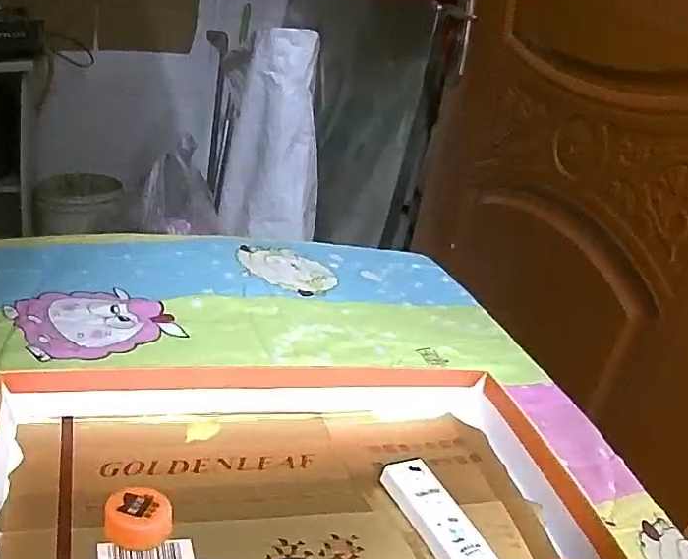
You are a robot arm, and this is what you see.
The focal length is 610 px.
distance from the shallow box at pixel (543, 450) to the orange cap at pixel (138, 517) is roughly 22.9 centimeters
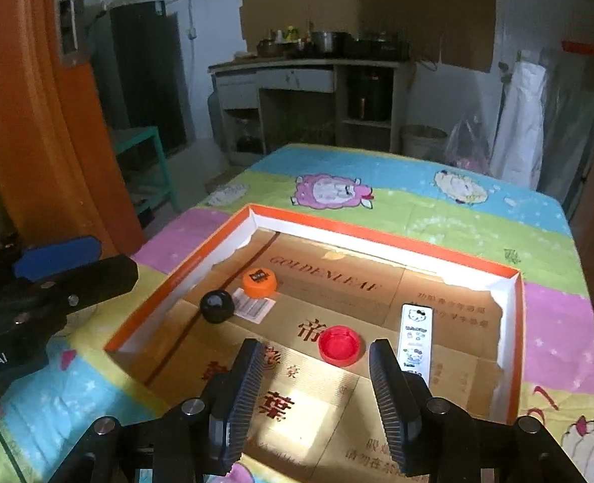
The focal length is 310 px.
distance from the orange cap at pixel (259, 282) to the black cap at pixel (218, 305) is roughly 4.3 centimeters
